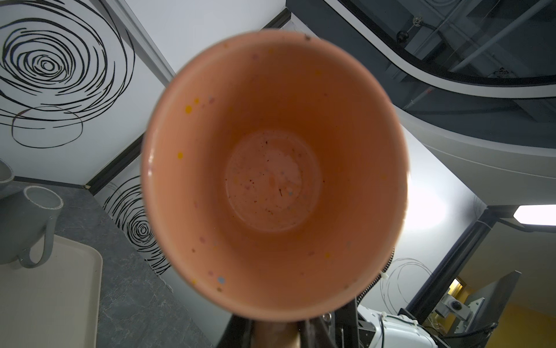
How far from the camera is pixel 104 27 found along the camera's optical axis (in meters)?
0.407

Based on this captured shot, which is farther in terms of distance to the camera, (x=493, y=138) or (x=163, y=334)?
(x=493, y=138)

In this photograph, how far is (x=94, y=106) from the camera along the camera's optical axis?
500mm

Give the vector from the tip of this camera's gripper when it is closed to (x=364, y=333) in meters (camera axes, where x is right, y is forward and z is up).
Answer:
(0.111, 0.150, -0.132)

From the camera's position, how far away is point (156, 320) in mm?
68

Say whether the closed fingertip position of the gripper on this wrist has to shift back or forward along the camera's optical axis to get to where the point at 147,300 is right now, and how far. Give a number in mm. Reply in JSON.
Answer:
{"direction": "forward", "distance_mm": 389}

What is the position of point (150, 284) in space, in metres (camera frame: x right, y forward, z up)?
(-0.341, 0.527, -0.270)

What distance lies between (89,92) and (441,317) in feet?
3.849

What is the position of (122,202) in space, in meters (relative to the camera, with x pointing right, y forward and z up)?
(-0.527, 0.665, -0.082)

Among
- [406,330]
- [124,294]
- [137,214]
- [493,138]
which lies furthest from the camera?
[493,138]

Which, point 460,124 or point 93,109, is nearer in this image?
point 93,109

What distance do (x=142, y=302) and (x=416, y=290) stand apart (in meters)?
0.821

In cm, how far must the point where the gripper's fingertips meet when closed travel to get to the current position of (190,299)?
65.4

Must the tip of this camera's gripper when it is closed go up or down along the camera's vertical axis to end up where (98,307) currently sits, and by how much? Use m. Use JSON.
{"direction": "down", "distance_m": 0.178}

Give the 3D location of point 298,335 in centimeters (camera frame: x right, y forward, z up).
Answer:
(0.8, 7.4, -5.7)

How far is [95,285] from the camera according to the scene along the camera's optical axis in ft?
1.306

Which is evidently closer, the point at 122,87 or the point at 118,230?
the point at 122,87

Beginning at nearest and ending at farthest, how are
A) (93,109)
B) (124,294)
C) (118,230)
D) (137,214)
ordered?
(124,294), (93,109), (118,230), (137,214)

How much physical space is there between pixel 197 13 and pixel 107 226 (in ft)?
2.004

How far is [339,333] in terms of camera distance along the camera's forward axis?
0.155 metres

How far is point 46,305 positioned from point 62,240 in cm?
13.7

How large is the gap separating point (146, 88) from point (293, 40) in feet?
2.184

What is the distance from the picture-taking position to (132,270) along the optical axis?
515 mm

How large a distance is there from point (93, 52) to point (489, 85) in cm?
223.3

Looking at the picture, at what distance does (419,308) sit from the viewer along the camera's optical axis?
0.634m

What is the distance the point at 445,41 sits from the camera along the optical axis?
5.762 ft

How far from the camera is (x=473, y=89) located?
1483mm
